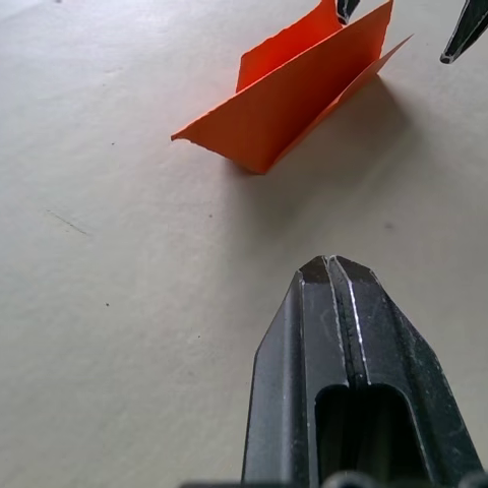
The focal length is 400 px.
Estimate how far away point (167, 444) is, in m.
0.12
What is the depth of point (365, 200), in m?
0.17
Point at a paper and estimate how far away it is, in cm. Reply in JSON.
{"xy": [305, 70], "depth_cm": 16.7}
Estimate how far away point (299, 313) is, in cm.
6.8
